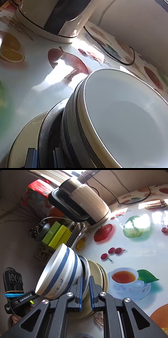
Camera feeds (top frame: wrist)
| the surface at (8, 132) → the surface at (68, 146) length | 9.4 cm |
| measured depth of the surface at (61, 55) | 32.3 cm |
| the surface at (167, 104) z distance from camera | 16.5 cm |
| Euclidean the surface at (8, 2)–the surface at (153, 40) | 52.2 cm |
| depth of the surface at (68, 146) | 10.6 cm |
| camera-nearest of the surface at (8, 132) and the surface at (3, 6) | the surface at (8, 132) |
